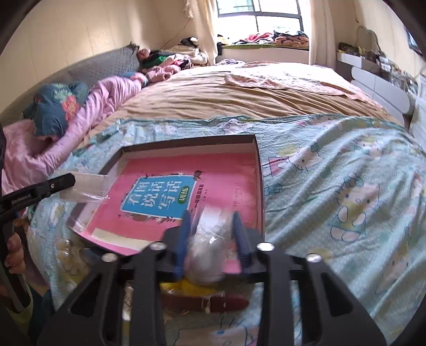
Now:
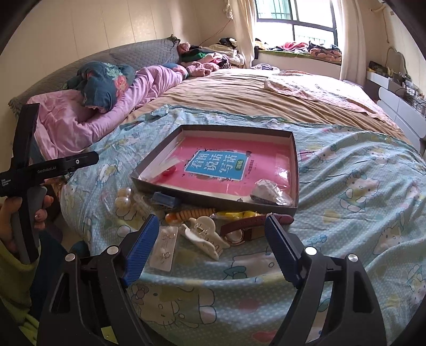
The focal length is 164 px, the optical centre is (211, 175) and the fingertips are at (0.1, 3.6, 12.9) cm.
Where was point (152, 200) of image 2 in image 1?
[83, 258]
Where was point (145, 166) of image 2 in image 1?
[81, 209]
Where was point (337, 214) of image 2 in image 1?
[327, 252]
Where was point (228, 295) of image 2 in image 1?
out of view
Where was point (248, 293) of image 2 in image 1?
out of view
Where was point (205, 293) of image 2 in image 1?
out of view
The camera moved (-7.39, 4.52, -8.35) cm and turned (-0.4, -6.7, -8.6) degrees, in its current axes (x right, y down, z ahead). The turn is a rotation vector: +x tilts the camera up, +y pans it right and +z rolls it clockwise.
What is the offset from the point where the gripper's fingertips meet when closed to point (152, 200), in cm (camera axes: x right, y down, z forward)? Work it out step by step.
Match in image 1: (83, 258)
Lens distortion: too large to triangulate
Depth by eye ≈ 25.7 cm
Right of the camera ≈ -9.7 cm
Down from the camera ≈ 4.2 cm
Offset = (right, down, depth) − fingertips = (-9.7, 4.2, 25.7) − (0.1, 3.6, 12.9) = (-9.8, 0.6, 12.8) cm
Between the fingers? no
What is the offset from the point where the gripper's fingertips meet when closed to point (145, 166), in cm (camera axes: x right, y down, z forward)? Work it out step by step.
Match in image 1: (81, 209)
Lens distortion: too large to triangulate
Depth by eye ≈ 34.2 cm
Right of the camera ≈ -14.7 cm
Down from the camera ≈ -1.9 cm
Offset = (right, down, depth) − fingertips = (-14.7, -1.9, 34.2) − (0.1, 3.6, 12.9) = (-14.8, -5.5, 21.3) cm
Between the fingers? no
